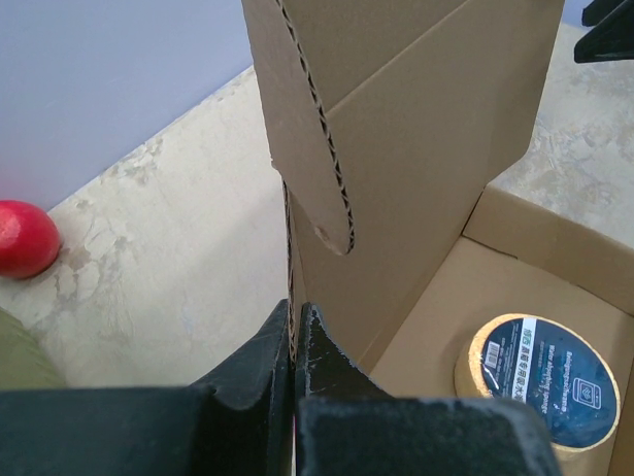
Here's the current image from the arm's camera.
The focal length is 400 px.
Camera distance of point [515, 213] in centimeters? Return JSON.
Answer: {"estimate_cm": 37.1}
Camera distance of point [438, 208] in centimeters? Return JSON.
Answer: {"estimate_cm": 29.5}
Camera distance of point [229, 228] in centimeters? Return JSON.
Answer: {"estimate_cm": 44.0}
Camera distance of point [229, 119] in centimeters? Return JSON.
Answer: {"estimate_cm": 52.7}
